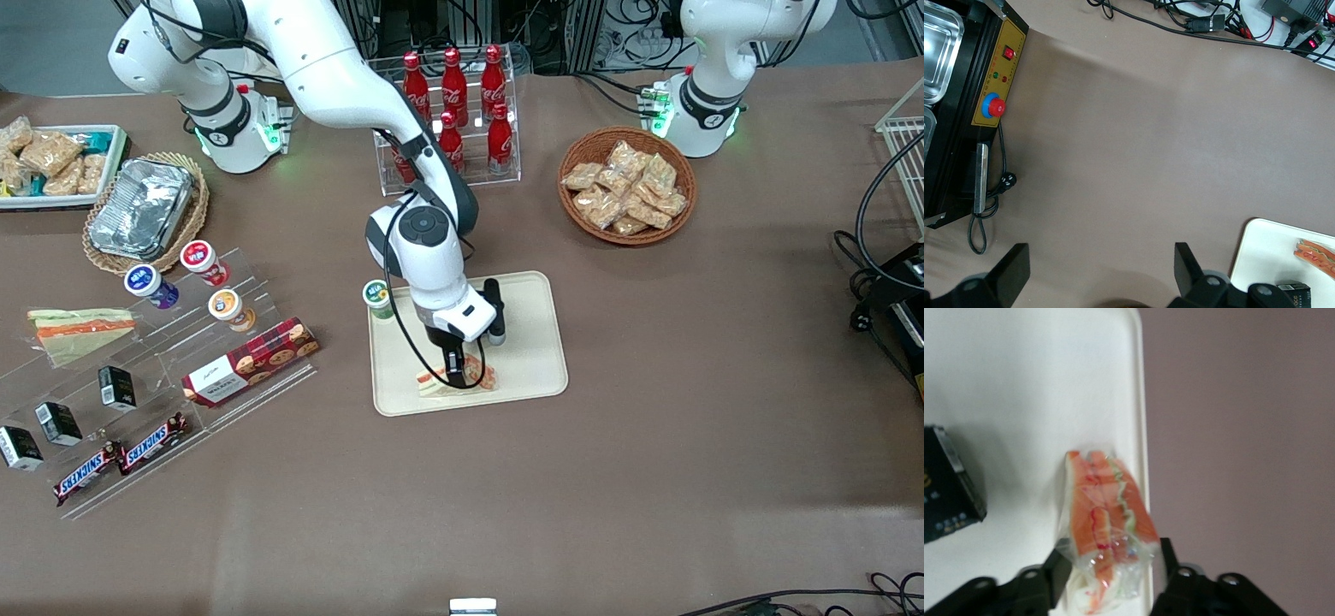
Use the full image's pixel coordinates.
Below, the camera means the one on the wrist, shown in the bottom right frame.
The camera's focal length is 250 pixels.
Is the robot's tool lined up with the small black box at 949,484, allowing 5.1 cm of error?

no

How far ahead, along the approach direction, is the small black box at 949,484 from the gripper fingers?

About 0.009 m, forward only.

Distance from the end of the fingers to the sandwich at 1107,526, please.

It measures 0.028 m.

